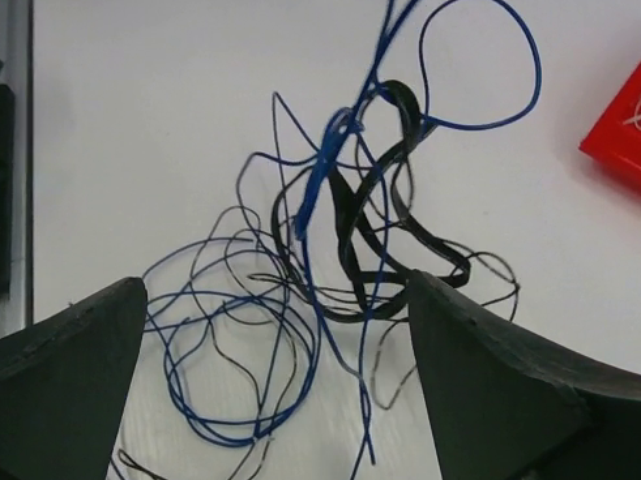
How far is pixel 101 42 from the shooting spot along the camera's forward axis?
461mm

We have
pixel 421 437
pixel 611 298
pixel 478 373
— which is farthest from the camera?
pixel 611 298

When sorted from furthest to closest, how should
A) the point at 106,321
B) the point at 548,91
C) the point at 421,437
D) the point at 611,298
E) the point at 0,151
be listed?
the point at 548,91 → the point at 0,151 → the point at 611,298 → the point at 421,437 → the point at 106,321

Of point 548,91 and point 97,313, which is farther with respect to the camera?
point 548,91

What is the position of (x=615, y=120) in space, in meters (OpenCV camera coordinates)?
(0.200, -0.081, 0.354)

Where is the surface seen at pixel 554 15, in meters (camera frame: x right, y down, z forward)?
(0.217, -0.210, 0.479)

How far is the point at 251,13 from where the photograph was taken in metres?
0.48

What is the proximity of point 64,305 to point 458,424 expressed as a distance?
302 mm

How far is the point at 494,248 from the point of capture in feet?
1.17

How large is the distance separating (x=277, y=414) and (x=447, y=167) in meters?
0.21

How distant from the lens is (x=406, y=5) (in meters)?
0.48

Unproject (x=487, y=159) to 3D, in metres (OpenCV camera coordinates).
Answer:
(0.126, -0.061, 0.396)

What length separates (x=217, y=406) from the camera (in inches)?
12.04

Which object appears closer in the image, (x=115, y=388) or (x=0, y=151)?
(x=115, y=388)

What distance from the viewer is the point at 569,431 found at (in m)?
0.07

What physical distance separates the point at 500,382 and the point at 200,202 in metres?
0.32

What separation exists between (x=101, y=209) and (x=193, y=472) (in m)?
0.20

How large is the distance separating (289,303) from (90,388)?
0.751ft

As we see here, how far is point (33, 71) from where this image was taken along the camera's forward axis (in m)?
0.45

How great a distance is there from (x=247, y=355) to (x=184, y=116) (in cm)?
20.9

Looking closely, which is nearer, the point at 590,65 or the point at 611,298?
the point at 611,298

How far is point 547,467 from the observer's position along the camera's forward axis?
7.1 cm

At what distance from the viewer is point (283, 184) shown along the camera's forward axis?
1.254 feet
